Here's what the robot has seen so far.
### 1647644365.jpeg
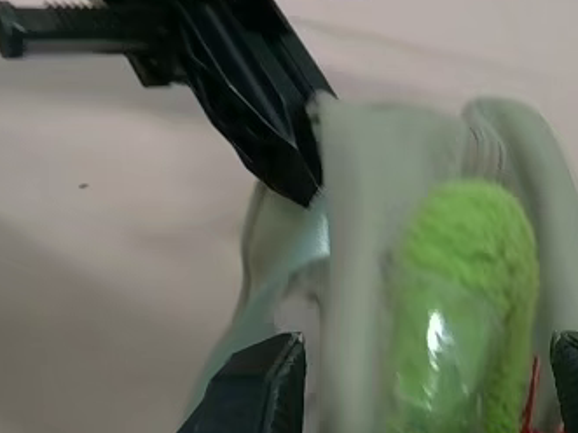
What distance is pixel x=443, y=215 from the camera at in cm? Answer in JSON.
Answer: {"value_cm": 10.1}
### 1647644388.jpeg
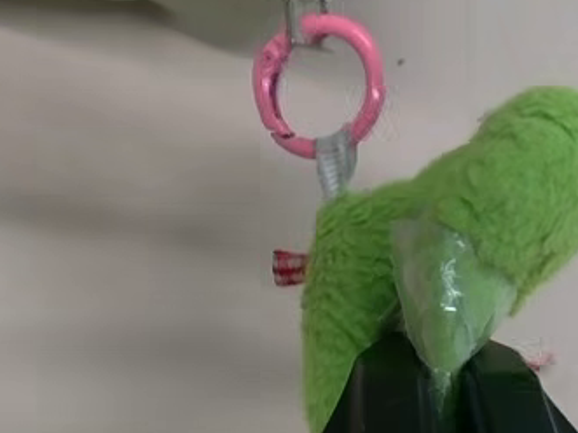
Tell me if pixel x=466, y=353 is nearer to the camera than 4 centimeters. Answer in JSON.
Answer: {"value": false}
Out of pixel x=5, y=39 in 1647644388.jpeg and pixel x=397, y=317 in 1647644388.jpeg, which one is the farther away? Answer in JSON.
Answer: {"value": "pixel x=5, y=39 in 1647644388.jpeg"}
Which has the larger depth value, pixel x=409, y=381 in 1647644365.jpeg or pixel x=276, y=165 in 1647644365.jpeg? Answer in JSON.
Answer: {"value": "pixel x=276, y=165 in 1647644365.jpeg"}
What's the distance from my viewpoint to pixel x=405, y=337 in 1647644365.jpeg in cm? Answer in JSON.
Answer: {"value_cm": 9.0}
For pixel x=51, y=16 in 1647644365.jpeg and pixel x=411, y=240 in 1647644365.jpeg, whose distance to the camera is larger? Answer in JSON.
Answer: {"value": "pixel x=51, y=16 in 1647644365.jpeg"}
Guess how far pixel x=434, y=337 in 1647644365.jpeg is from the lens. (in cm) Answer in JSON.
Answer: {"value_cm": 8.7}
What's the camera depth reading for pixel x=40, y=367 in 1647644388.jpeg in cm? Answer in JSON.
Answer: {"value_cm": 19.2}
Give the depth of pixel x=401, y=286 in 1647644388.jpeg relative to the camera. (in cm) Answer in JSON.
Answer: {"value_cm": 8.4}
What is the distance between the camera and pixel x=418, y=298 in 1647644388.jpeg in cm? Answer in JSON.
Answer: {"value_cm": 8.0}
